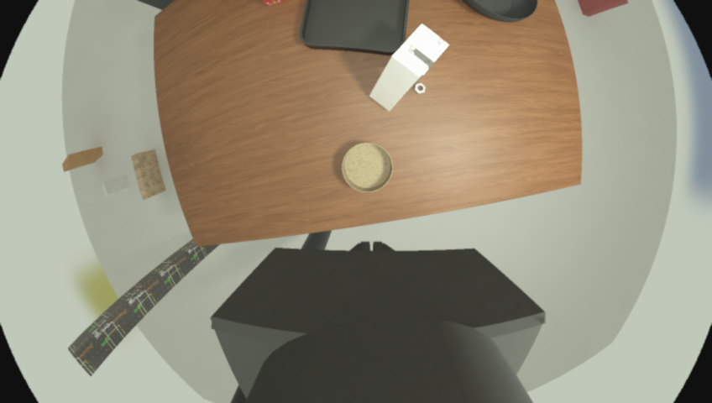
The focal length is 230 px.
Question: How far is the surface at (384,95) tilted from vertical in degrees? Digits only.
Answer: 23

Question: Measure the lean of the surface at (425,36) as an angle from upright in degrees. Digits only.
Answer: 90

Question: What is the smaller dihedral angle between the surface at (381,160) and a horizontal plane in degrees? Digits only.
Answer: 0

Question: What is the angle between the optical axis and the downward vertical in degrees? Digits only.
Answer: 18

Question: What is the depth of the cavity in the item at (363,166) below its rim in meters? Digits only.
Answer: 0.027

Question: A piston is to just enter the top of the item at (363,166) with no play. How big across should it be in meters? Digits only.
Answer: 0.096

